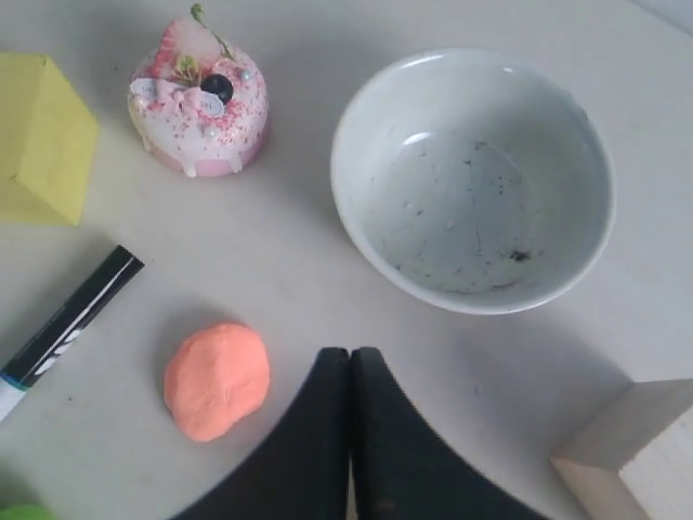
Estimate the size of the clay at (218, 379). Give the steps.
Physical size ≈ 4.4 cm
Edge pixels: (188, 339), (245, 416)
Size in pixels = √((245 - 188)² + (416 - 339)²) = 96 px
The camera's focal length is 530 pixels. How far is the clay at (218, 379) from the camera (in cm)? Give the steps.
Distance from the camera = focal length × physical size / size in pixels = 530 × 4.4 / 96 = 24.3 cm
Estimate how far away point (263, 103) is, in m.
0.271
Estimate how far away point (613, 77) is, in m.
0.326
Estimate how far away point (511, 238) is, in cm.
27.9
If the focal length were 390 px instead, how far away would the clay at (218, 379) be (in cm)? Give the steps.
Distance from the camera = focal length × physical size / size in pixels = 390 × 4.4 / 96 = 17.9 cm
